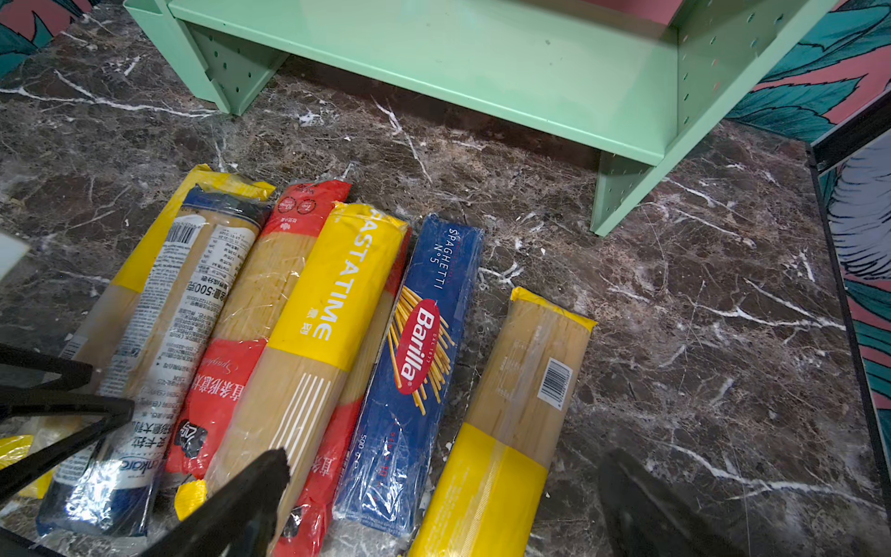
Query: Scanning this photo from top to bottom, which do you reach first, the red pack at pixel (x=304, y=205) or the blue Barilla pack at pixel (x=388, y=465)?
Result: the red pack
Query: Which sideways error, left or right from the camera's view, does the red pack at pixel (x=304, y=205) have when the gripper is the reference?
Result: left
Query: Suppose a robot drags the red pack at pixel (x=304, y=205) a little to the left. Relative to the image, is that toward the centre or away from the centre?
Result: away from the centre
